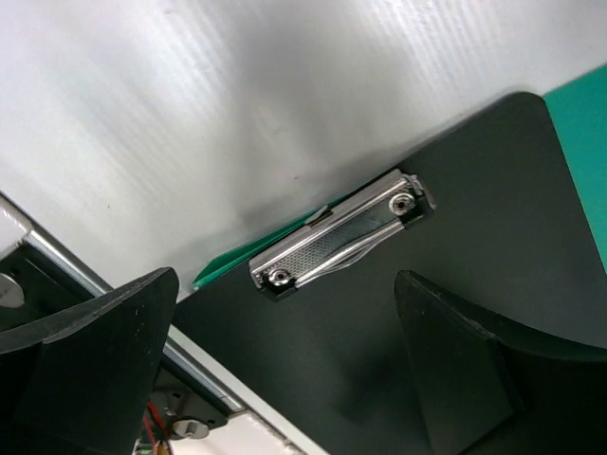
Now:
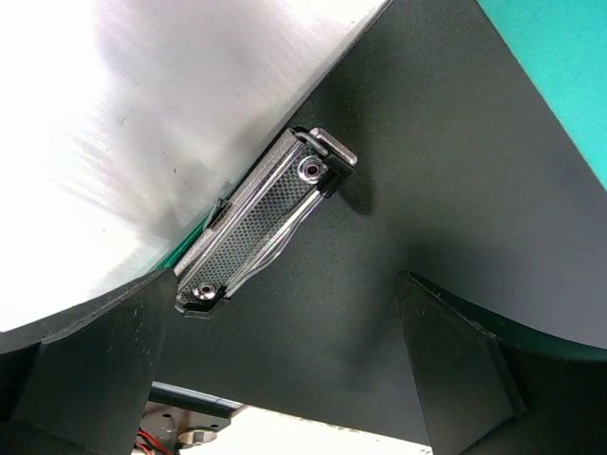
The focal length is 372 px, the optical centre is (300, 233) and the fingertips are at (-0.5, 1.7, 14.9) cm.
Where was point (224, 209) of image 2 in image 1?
[326, 214]
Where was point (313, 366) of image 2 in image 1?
[326, 380]
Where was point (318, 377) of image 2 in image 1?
[325, 394]
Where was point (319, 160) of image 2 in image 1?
[410, 198]
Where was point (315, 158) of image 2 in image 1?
[407, 196]
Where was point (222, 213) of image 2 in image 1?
[324, 217]
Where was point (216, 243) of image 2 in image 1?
[308, 239]
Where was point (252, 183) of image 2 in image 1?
[356, 201]
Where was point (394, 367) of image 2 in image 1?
[389, 403]
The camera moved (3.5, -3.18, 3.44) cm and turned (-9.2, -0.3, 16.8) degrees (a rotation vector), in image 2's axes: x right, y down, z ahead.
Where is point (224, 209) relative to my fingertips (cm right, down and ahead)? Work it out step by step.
In image 1: (326, 214)
Lens distortion: small
Without the rotation = (326, 214) rotated by (9.2, 0.3, -16.8) degrees = (313, 147)
Shift in x = 313 - 224 = 89 px
Pixels from centre = 313 - 300 = 13 px
Depth = (focal length × move right - pixels from centre × move ahead) / shift = (372 × 3.5 - 13 × 3.44) / 89 = (1302 - 44.72) / 89 = 1257.28 / 89 = 14.1 cm
Right of the camera = (x - centre x) × depth / focal length = (224 - 300) × 14.1 / 372 = -2.9 cm
Down from the camera = (y - centre y) × depth / focal length = (209 - 233) × 14.1 / 372 = -0.9 cm
Offset = (right, down, depth) - fingertips = (-2.9, -0.9, 14.1) - (-0.5, 1.7, 14.9) = (-2.4, -2.6, -0.8) cm
Between the fingers? no
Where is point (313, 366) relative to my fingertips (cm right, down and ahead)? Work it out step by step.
In image 1: (326, 380)
Lens distortion: small
Without the rotation = (326, 380) rotated by (9.2, 0.3, -16.8) degrees = (358, 302)
Shift in y = 302 - 366 = -64 px
Pixels from centre = 302 - 233 = 69 px
Depth = (focal length × move down - pixels from centre × move ahead) / shift = (372 × (-3.18) - 69 × 3.44) / (-64) = (-1182.96 - 237.36) / (-64) = -1420.32 / (-64) = 22.2 cm
Right of the camera = (x - centre x) × depth / focal length = (313 - 300) × 22.2 / 372 = 0.8 cm
Down from the camera = (y - centre y) × depth / focal length = (366 - 233) × 22.2 / 372 = 7.9 cm
Offset = (right, down, depth) - fingertips = (0.8, 7.9, 22.2) - (-0.5, 1.7, 14.9) = (1.3, 6.2, 7.3) cm
Between the fingers? no
